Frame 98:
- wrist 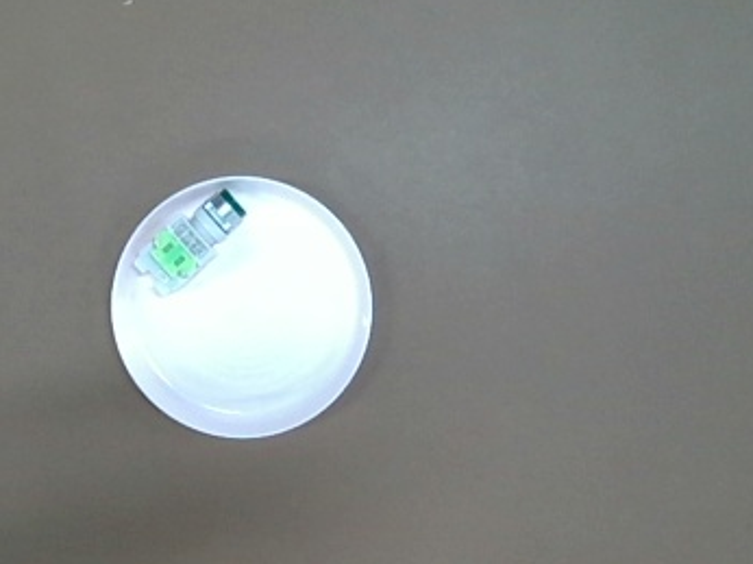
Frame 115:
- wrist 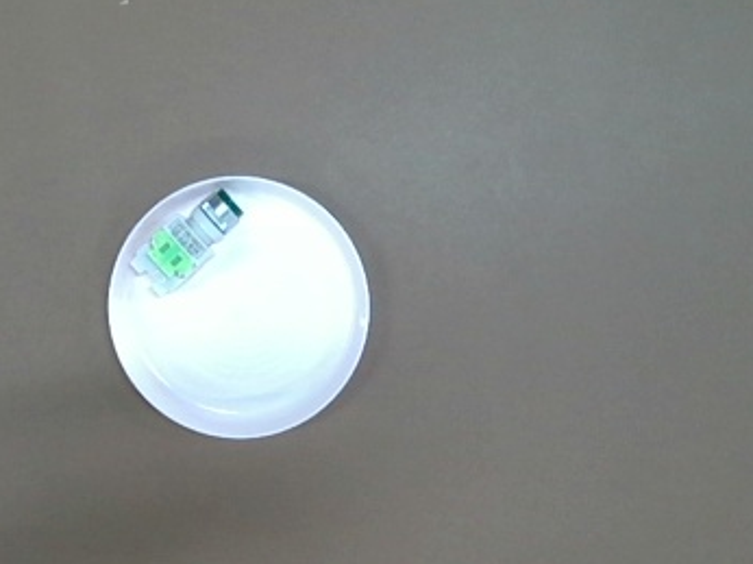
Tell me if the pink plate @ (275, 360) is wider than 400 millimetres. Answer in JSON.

{"answer": false}

